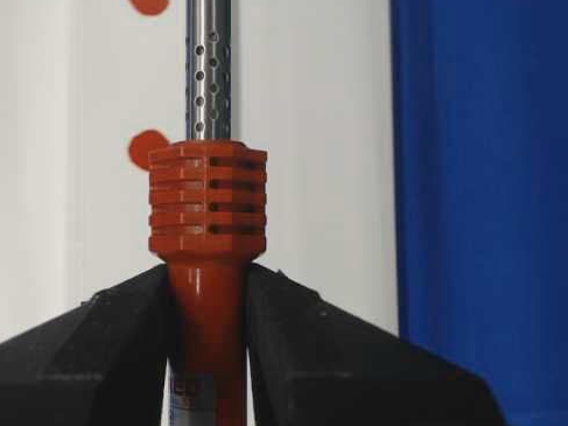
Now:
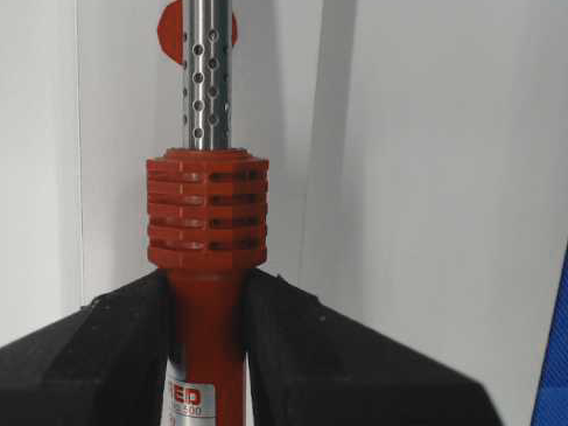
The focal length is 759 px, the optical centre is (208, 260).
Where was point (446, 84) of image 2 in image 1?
[335, 209]
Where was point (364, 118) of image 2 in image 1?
[287, 229]
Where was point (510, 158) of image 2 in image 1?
[383, 255]
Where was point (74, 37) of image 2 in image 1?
[109, 180]
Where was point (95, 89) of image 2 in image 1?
[120, 208]
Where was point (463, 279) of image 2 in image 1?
hidden
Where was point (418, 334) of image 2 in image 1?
hidden
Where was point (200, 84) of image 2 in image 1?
moved
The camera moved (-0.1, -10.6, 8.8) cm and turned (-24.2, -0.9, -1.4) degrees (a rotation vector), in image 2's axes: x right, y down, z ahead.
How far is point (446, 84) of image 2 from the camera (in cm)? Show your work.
Same point in image 1: (335, 209)
Lens distortion: small
Without the rotation = (335, 209) rotated by (24.2, 0.9, 1.4) degrees = (370, -141)
Parallax in y = -141 - 84 = -225 px
Pixels from centre = -141 - 260 = -401 px
Depth = (focal length * move down - pixels from centre * move ahead) / parallax = (759 * (-10.6) - (-401) * 8.8) / (-225) = (-8045.4 - (-3528.8)) / (-225) = -4516.6 / (-225) = 20.1 cm
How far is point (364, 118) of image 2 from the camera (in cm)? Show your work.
Same point in image 1: (287, 229)
Lens distortion: small
Without the rotation = (287, 229) rotated by (24.2, 0.9, 1.4) degrees = (314, -117)
Parallax in y = -117 - 118 = -235 px
Pixels from centre = -117 - 260 = -377 px
Depth = (focal length * move down - pixels from centre * move ahead) / parallax = (759 * (-10.6) - (-377) * 8.8) / (-235) = (-8045.4 - (-3317.6)) / (-235) = -4727.8 / (-235) = 20.1 cm
